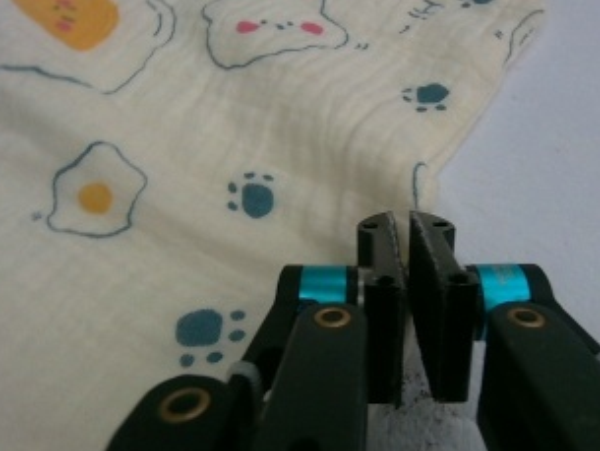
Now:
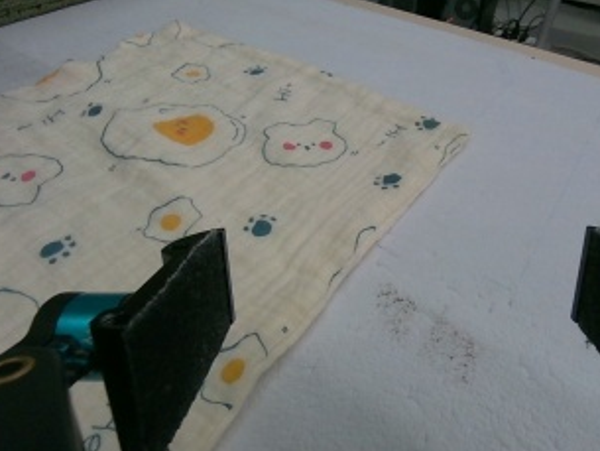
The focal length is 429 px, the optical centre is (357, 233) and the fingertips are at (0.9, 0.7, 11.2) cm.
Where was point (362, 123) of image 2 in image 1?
out of view
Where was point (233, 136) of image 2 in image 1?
[154, 30]
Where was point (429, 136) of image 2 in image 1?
[483, 17]
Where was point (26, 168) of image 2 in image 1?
out of view
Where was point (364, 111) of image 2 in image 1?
out of view
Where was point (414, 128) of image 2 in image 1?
[455, 4]
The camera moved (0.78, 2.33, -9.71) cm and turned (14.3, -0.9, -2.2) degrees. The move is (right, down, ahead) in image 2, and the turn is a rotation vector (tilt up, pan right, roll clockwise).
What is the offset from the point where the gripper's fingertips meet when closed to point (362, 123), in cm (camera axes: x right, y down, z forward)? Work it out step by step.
Same point in image 1: out of view, so can't triangulate
Depth by eye: about 28.6 cm
Right of the camera = (x - centre x) * depth / focal length = (362 - 357) * 28.6 / 429 = 0.3 cm
Down from the camera = (y - centre y) * depth / focal length = (123 - 233) * 28.6 / 429 = -7.3 cm
Offset = (right, down, depth) - fingertips = (0.3, -7.3, 28.6) - (0.9, 0.7, 11.2) = (-0.6, -8.0, 17.4) cm
Between the fingers? no
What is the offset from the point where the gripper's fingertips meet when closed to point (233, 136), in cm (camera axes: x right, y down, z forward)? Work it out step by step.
Same point in image 1: (154, 30)
Lens distortion: small
With the camera's turn undone = (154, 30) rotated by (-14.3, 0.9, 2.2) degrees = (183, 144)
Disparity in x = 183 - 233 = -50 px
Pixels from centre = 183 - 357 = -174 px
Depth = (focal length * move right - pixels from centre * move ahead) / disparity = (429 * 0.78 - (-174) * (-9.71)) / (-50) = (334.62 - 1689.54) / (-50) = -1354.92 / (-50) = 27.1 cm
Right of the camera = (x - centre x) * depth / focal length = (233 - 357) * 27.1 / 429 = -7.8 cm
Down from the camera = (y - centre y) * depth / focal length = (136 - 233) * 27.1 / 429 = -6.1 cm
Offset = (right, down, depth) - fingertips = (-7.8, -6.1, 27.1) - (0.9, 0.7, 11.2) = (-8.7, -6.8, 15.9) cm
Between the fingers? no
